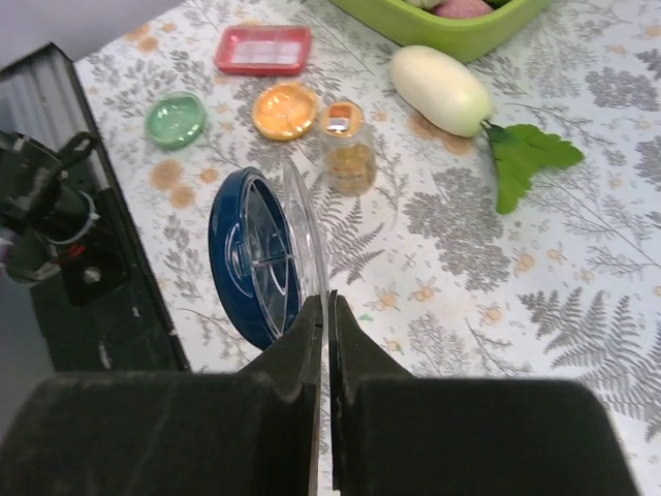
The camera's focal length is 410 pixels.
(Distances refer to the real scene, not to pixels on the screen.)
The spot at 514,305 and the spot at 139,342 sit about 0.363m from each other.
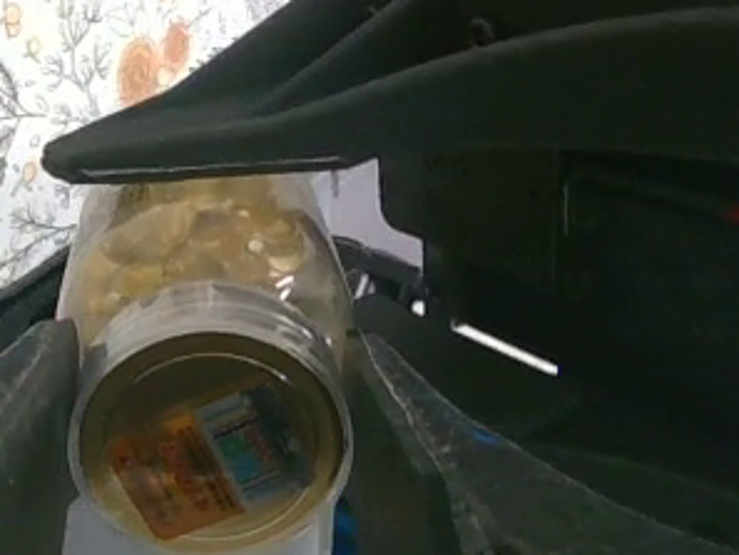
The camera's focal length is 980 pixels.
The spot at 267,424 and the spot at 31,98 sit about 0.313m from each other.
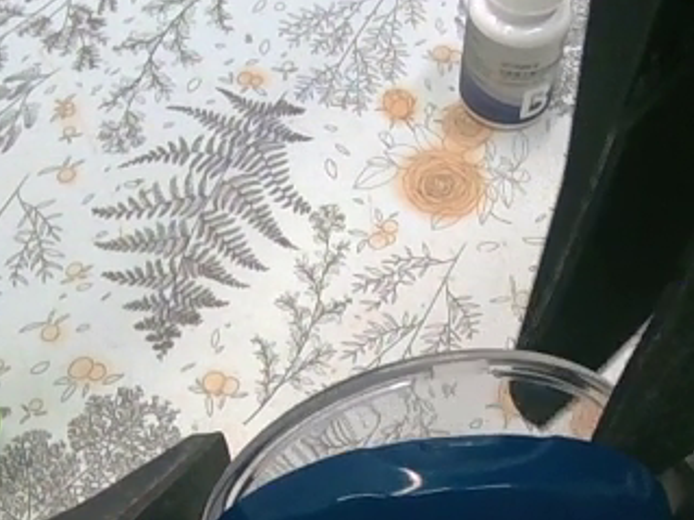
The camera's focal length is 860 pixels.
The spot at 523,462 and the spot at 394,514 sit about 0.017m from each other.
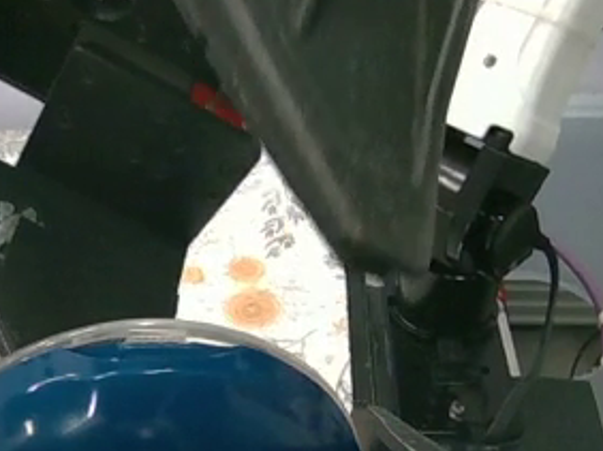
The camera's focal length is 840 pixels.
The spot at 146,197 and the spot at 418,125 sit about 0.105m from each other.
